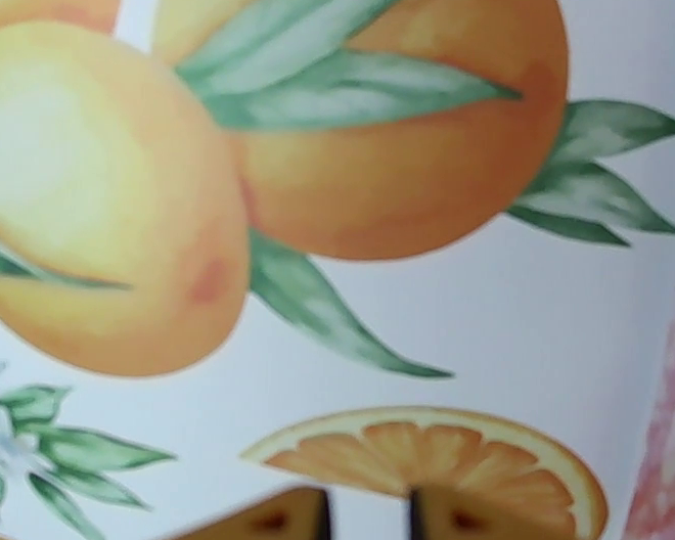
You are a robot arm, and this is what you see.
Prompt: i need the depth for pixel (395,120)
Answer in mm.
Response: 432

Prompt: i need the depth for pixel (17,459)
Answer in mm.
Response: 682

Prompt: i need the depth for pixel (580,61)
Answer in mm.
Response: 395

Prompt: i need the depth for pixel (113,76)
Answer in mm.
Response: 439

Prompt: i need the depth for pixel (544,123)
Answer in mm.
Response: 420

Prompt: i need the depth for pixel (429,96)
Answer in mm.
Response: 421

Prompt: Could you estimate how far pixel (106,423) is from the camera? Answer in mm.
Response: 620

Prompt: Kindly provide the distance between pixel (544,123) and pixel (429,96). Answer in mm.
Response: 78

